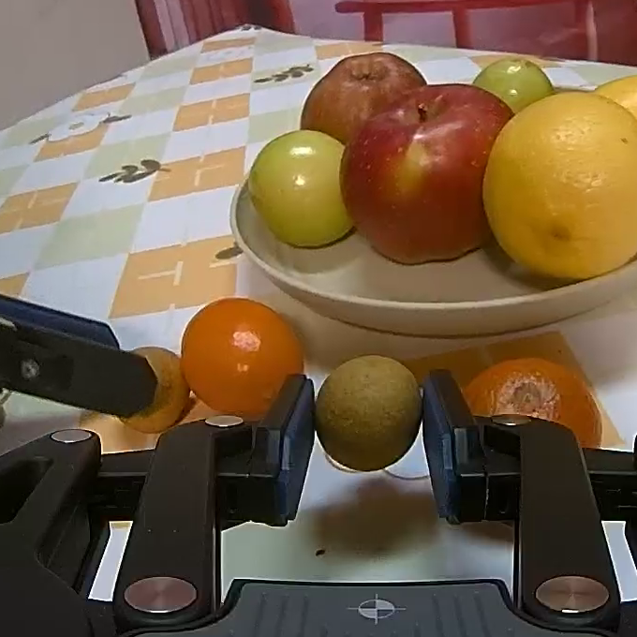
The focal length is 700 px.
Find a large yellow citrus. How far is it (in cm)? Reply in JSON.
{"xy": [574, 169], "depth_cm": 18.7}
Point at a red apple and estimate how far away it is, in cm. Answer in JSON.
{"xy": [412, 165], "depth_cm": 22.9}
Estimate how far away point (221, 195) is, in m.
0.36
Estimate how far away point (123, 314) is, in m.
0.28
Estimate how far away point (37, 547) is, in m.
0.06
